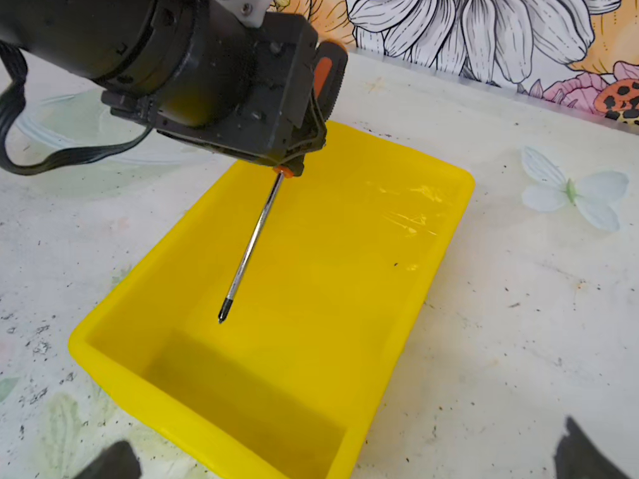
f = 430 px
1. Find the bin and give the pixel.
(120,345)
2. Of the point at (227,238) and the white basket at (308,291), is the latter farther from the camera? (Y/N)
not in frame
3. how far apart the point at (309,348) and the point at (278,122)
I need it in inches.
7.2 inches
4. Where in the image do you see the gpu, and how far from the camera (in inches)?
not in view
